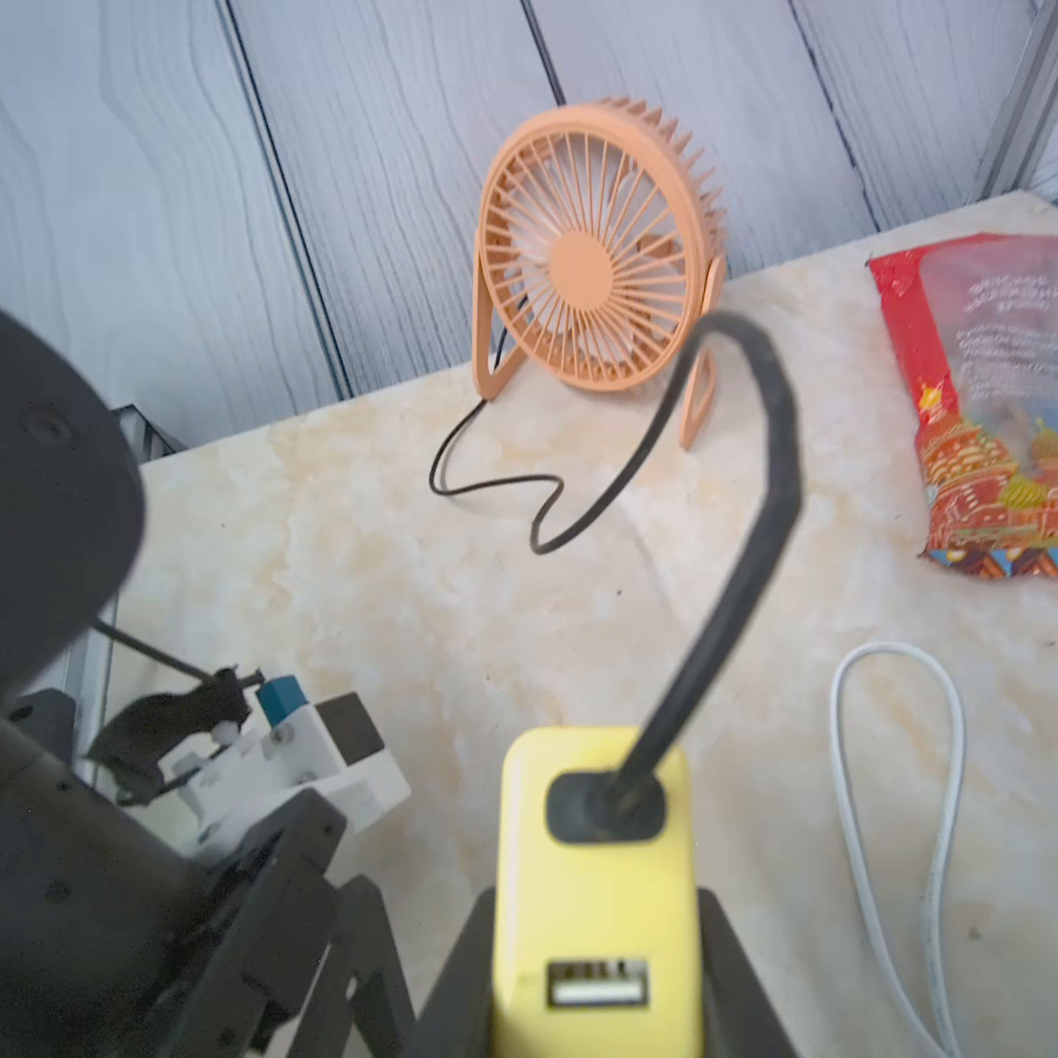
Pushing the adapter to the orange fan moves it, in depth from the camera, farther
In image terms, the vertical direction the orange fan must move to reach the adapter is down.
